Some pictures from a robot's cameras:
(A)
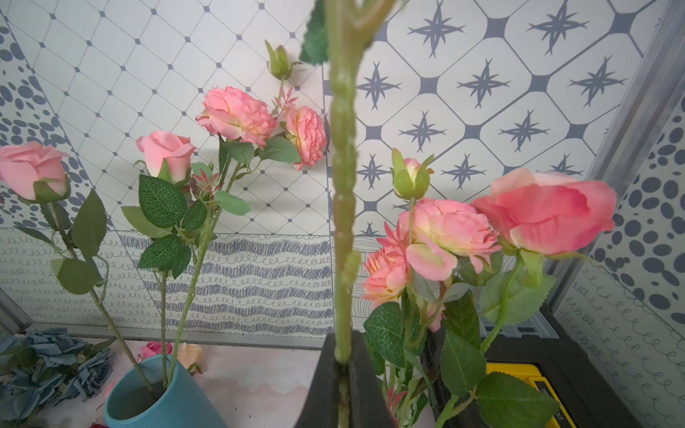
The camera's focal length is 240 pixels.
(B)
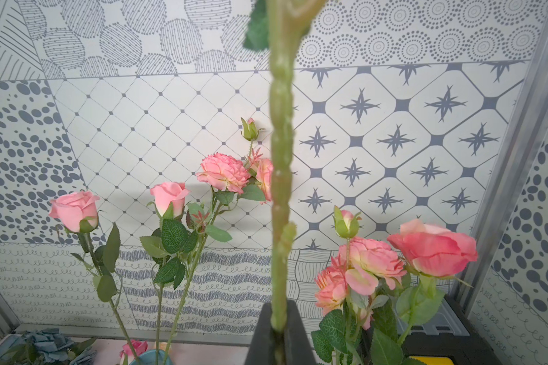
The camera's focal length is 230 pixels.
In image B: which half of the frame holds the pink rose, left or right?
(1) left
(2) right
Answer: 1
